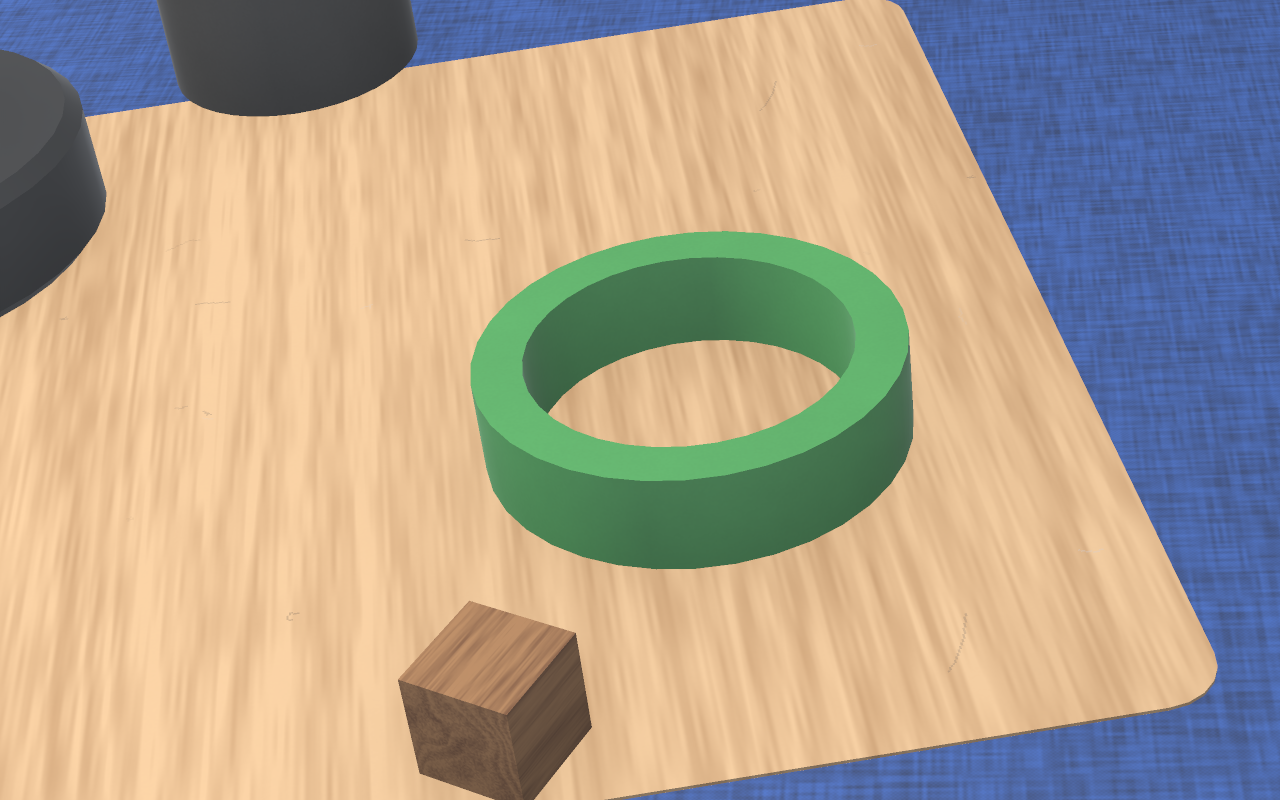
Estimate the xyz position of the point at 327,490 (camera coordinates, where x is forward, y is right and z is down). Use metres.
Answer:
(0.535, -0.072, 0.021)

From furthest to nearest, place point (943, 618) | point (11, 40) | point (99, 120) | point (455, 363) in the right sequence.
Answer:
point (11, 40) → point (99, 120) → point (455, 363) → point (943, 618)

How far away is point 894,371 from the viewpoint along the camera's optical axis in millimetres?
507

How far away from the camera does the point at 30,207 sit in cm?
60.9

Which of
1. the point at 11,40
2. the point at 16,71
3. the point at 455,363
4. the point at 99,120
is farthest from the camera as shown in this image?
the point at 11,40

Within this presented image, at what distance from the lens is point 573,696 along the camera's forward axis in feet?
1.479

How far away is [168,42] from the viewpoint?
2.314 feet

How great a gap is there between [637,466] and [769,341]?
85mm

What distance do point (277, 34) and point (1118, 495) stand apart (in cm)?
30.3

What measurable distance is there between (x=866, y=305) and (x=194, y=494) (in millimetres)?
162

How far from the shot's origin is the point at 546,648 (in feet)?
1.454

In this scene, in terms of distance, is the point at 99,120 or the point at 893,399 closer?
the point at 893,399

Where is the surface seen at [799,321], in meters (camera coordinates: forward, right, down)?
(0.553, 0.038, -0.019)

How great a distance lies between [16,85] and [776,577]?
0.287 metres

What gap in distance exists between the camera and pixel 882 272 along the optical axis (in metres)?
0.585

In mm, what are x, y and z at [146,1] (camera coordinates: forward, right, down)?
(774, -165, -133)

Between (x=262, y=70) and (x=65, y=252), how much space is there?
0.094 m

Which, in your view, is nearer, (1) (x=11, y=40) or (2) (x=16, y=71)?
(2) (x=16, y=71)

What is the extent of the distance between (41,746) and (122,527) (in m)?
0.072

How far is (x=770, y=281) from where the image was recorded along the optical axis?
55.2 cm

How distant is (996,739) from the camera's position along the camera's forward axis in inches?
17.55

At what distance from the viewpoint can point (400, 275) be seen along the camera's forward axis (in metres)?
0.610

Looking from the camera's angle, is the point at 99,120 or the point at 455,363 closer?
the point at 455,363
